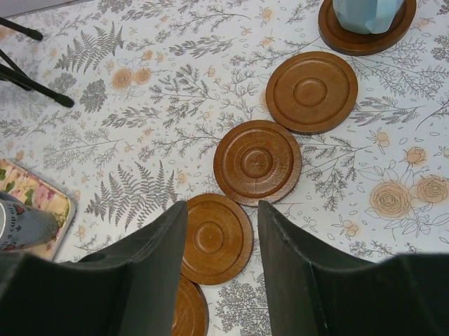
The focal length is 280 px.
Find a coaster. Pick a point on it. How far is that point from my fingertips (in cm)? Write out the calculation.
Where the fingertips would meet: at (222, 206), depth: about 14.9 cm
Coaster: at (312, 89), depth: about 34.2 cm
Ahead = object depth - fingertip depth = 34.2 - 14.9 = 19.3 cm
Right of the fingertips: about 11.1 cm
Down from the fingertips: about -12.1 cm
Straight-line distance = sqrt(ahead^2 + right^2 + down^2) = sqrt(19.3^2 + 11.1^2 + (-12.1)^2) = 25.3 cm
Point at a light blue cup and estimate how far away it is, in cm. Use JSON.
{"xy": [362, 17], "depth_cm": 29.6}
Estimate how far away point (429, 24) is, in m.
0.322
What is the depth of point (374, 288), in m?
0.040
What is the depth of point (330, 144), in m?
0.326
